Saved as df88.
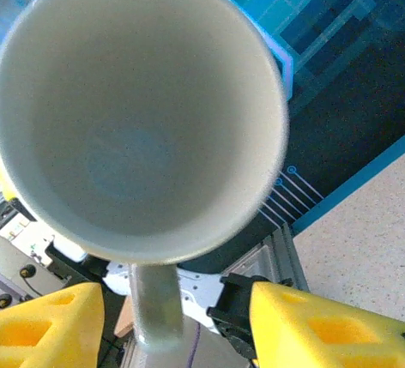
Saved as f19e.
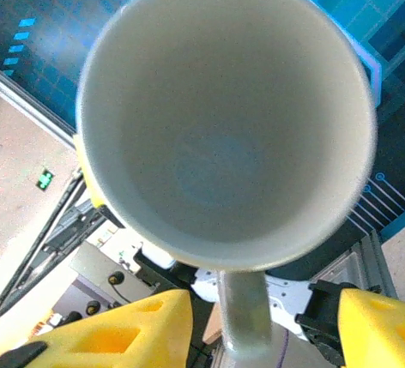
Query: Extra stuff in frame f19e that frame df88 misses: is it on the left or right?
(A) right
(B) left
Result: B
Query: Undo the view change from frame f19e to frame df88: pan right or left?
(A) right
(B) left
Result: B
